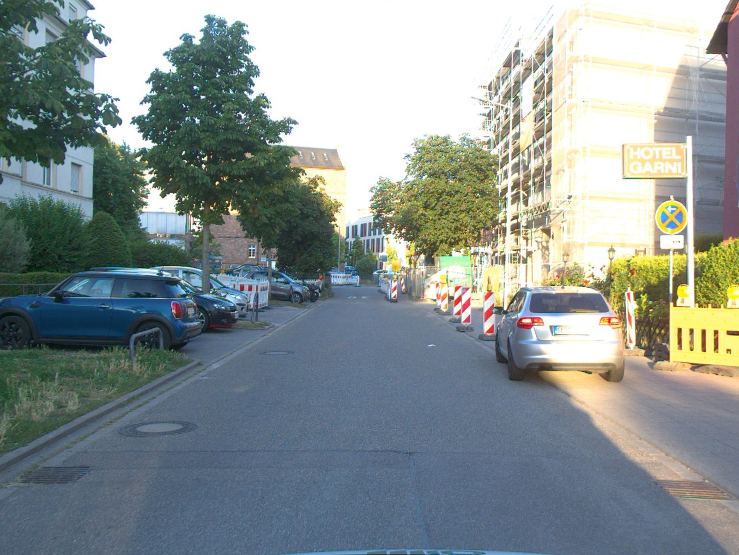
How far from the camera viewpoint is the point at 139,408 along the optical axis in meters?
8.95

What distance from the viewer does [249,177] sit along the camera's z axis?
70.8 ft

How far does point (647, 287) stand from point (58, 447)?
19238mm

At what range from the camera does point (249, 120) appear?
73.4 feet

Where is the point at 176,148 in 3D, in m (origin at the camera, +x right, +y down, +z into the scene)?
(-5.43, -3.47, 21.12)

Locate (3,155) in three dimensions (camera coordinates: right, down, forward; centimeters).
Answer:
(-376, -119, 773)

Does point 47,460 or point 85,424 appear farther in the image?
point 85,424

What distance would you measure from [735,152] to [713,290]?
1258cm

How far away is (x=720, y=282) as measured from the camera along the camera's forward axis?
14876 mm

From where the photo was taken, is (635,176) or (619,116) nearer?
(635,176)

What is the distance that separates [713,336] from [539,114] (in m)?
34.1

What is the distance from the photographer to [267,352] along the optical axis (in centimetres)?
1553

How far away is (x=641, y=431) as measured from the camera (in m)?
7.96

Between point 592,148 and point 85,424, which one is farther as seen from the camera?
point 592,148

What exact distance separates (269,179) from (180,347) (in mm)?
8715

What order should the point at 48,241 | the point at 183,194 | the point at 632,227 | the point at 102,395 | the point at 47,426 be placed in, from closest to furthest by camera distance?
the point at 47,426 → the point at 102,395 → the point at 183,194 → the point at 48,241 → the point at 632,227

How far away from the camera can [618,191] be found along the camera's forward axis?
3569 cm

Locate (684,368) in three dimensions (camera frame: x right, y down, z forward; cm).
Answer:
(535, 147, 1254)

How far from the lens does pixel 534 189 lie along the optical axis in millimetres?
45452

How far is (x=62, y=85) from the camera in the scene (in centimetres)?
806

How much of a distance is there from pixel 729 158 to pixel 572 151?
8755 millimetres

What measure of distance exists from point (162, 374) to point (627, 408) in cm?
651

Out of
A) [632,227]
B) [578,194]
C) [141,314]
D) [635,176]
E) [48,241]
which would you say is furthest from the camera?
[632,227]
